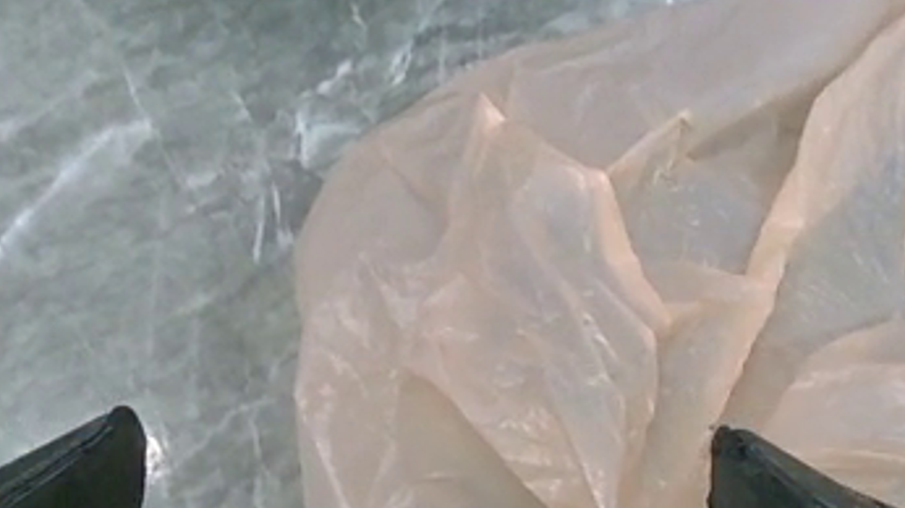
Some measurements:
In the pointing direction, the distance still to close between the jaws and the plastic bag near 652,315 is 6 cm.
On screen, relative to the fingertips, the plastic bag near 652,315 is higher.
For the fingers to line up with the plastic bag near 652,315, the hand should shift 5 cm right.
